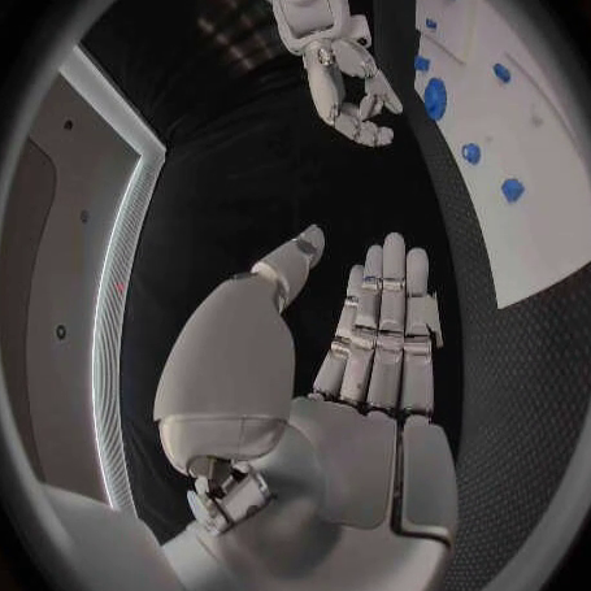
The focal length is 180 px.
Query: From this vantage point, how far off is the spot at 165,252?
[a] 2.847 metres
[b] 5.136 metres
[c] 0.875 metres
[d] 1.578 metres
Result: [c] 0.875 metres
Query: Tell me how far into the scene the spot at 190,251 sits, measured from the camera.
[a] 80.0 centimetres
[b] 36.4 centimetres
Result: [a] 80.0 centimetres
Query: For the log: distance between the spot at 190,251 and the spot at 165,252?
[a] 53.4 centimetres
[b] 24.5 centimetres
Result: [b] 24.5 centimetres
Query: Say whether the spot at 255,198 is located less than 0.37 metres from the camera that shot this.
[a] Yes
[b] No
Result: [b] No
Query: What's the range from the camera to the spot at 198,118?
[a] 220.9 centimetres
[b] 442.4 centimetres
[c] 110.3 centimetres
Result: [c] 110.3 centimetres
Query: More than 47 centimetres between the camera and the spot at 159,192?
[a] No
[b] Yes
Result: [b] Yes
